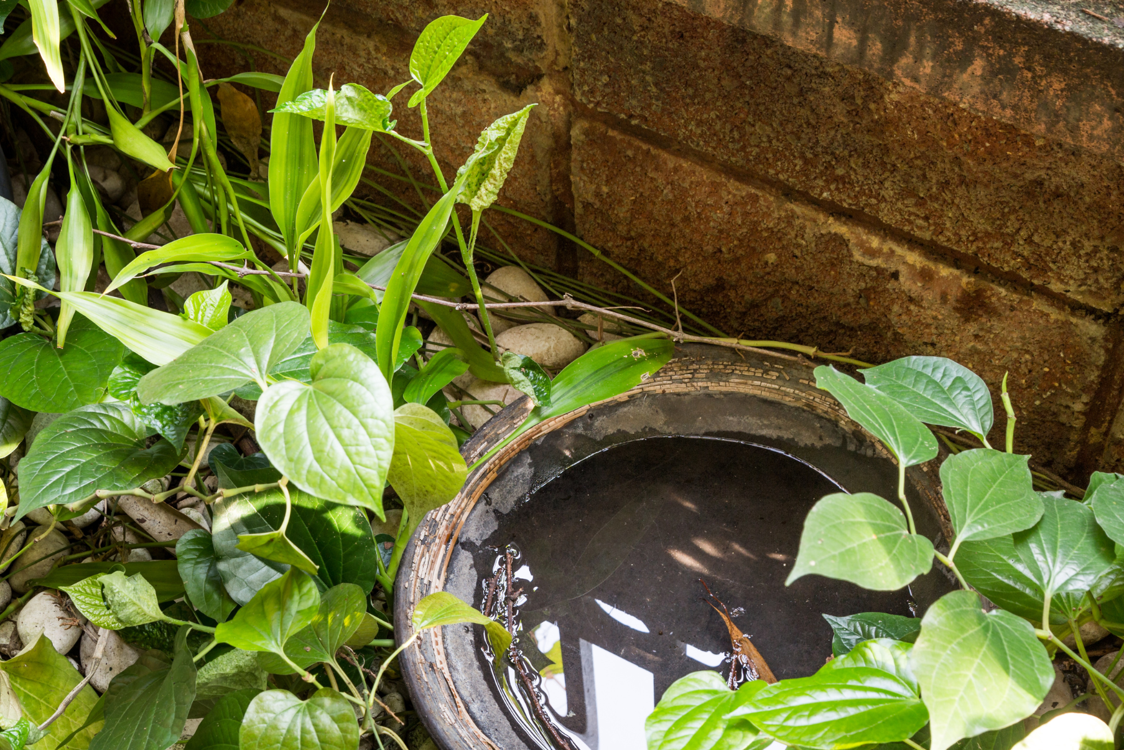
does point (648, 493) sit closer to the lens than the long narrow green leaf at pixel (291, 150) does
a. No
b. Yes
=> a. No
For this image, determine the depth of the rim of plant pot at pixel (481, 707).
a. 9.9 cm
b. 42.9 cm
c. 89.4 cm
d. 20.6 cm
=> c. 89.4 cm
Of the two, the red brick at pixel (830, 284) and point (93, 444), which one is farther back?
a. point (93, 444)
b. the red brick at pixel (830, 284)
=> b. the red brick at pixel (830, 284)
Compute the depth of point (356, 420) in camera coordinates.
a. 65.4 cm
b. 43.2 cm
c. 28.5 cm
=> a. 65.4 cm
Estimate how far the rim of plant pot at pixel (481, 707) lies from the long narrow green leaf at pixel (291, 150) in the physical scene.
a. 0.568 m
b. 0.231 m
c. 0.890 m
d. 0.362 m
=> d. 0.362 m
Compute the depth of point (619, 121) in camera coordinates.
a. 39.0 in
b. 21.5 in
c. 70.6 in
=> a. 39.0 in
